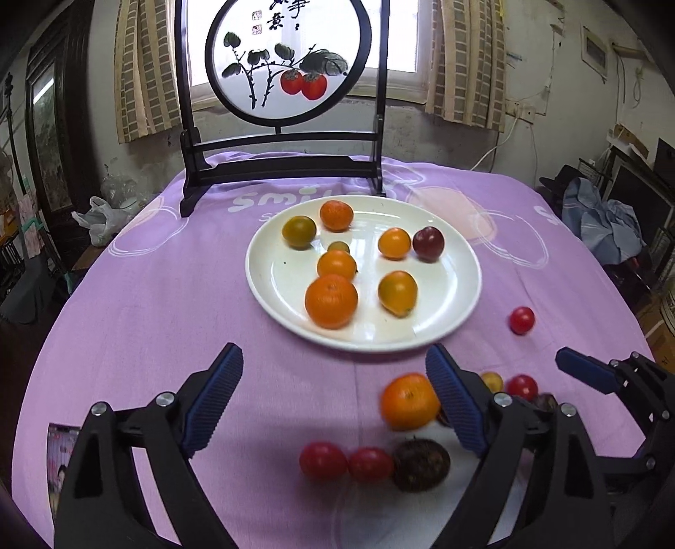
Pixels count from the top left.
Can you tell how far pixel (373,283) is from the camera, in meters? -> roughly 0.27 meters
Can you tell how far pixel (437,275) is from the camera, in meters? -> roughly 0.28 meters
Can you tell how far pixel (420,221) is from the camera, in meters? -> roughly 0.34 meters
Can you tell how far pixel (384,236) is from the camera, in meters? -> roughly 0.29 meters
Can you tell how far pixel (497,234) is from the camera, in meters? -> roughly 0.35 meters
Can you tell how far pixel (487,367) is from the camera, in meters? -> roughly 0.20 meters
